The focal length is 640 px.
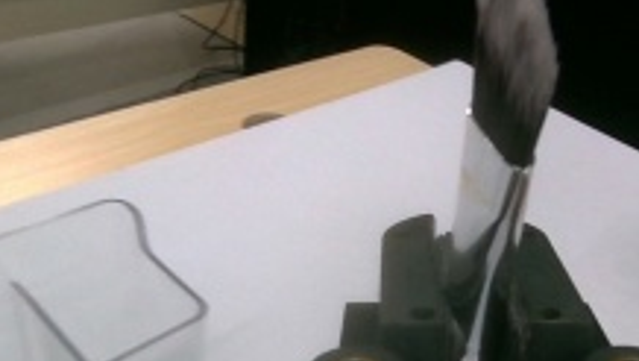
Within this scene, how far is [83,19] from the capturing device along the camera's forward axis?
1.65 metres

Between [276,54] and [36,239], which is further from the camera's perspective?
[276,54]

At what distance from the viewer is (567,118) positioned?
0.61 m

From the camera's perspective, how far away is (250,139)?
501 mm

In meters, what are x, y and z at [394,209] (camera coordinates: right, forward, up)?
(0.054, 0.448, -0.021)

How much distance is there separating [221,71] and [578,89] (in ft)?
4.17

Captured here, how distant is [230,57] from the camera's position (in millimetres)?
2159

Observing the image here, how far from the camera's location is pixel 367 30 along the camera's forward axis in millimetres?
1559

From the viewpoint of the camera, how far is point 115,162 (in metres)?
0.49

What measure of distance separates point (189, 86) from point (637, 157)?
163.1 centimetres

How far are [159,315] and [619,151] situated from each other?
18.76 inches

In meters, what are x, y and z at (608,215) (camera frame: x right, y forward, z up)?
(0.229, 0.479, -0.027)

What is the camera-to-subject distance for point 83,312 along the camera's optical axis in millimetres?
259

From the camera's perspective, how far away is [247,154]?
48.3 centimetres

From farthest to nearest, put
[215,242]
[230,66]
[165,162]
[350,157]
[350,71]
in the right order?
[230,66]
[350,71]
[350,157]
[165,162]
[215,242]

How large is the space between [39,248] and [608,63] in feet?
3.40

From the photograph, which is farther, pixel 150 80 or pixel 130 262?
pixel 150 80

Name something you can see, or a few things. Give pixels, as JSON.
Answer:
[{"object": "brush", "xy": [511, 39]}]
